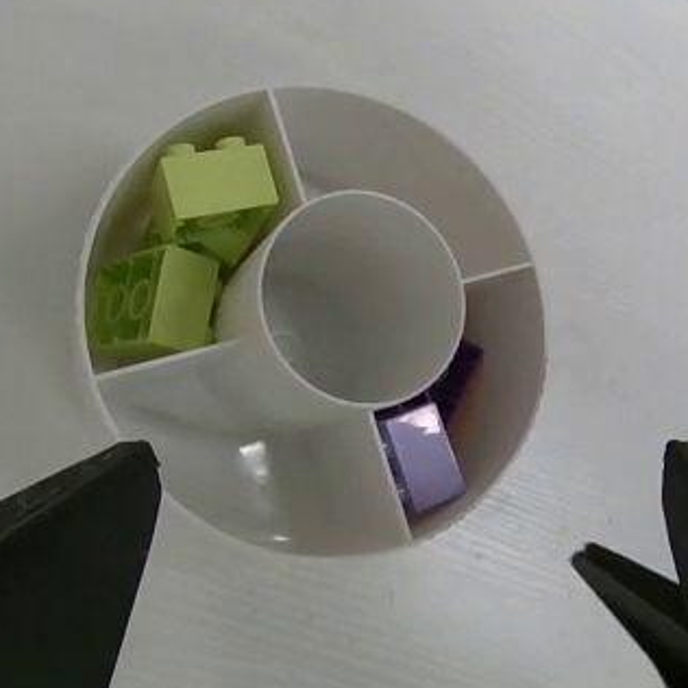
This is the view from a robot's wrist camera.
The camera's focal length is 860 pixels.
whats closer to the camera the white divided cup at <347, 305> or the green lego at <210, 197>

The green lego.

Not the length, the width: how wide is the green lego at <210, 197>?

Roughly 3.5 centimetres.

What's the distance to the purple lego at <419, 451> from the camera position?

Roughly 27.7 centimetres.

